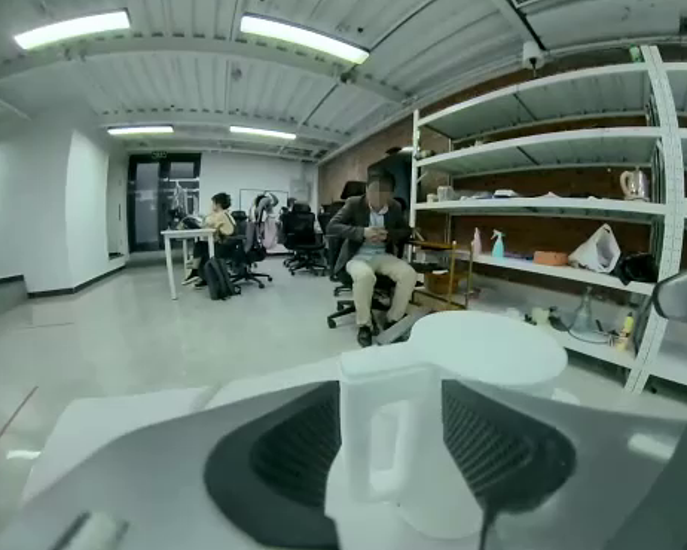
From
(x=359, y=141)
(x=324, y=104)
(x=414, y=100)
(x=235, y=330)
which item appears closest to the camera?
(x=235, y=330)

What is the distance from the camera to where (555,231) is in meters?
1.316

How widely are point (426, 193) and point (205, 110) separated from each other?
3955 millimetres

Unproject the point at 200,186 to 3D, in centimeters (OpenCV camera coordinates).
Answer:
(-314.1, -184.7, 445.6)

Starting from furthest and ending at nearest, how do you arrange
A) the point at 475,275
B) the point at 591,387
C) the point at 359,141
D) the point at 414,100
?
the point at 359,141
the point at 414,100
the point at 475,275
the point at 591,387

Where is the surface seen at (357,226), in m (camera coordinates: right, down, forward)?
(0.092, -0.337, 1.552)

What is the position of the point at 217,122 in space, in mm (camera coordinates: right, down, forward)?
(-2306, -2600, 3392)

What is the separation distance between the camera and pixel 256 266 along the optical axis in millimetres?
4071

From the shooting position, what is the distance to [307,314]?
203.2cm

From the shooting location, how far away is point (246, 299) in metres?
2.410

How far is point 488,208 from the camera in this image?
1440 mm

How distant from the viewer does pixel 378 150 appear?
3.426 meters

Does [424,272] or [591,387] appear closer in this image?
[591,387]

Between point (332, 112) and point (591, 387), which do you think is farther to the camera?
point (332, 112)

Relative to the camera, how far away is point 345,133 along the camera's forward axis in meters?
4.327

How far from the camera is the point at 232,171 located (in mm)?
4660

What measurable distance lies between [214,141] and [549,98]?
5.592 m

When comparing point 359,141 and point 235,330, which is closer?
point 235,330

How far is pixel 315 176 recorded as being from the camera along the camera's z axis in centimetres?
536.1

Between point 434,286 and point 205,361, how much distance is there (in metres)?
1.844

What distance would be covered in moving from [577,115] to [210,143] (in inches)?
232.06

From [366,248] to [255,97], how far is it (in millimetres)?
3295

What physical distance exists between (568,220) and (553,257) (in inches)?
24.84
